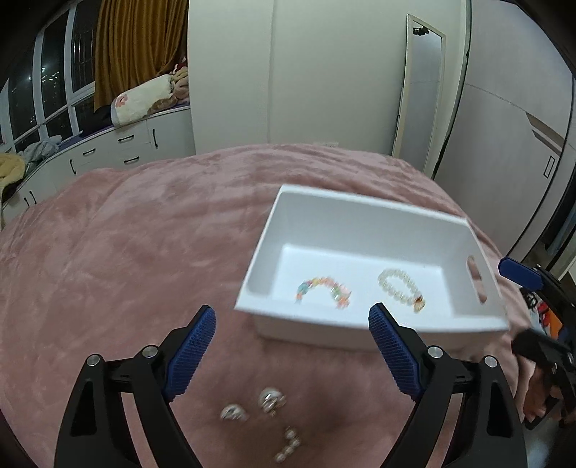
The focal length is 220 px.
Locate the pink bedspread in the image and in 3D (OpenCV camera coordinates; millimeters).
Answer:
(126,252), at (-274, 7, 298)

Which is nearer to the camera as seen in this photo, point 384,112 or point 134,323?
point 134,323

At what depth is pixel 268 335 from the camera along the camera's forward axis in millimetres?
234

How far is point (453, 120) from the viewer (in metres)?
1.134

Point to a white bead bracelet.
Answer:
[400, 289]

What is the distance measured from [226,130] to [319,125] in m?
0.529

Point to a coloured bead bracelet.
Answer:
(324, 288)

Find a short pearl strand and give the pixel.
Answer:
(296, 442)

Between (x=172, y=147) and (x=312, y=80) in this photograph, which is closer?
(x=312, y=80)

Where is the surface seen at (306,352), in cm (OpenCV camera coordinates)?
(1.9, 11.9, 23.0)

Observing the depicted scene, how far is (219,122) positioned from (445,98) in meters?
1.543

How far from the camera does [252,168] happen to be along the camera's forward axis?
477 mm

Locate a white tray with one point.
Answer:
[360, 205]

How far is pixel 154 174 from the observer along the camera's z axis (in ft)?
1.598

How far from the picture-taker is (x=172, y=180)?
46.0 centimetres

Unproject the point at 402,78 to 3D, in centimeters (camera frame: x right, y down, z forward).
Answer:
(69.3, -104.4, 92.5)

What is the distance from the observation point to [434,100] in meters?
1.053

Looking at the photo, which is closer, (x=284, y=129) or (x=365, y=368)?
(x=365, y=368)

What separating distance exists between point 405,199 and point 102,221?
642 mm

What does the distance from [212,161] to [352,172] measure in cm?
35.5

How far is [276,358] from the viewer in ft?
0.739

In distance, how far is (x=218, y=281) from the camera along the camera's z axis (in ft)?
0.939
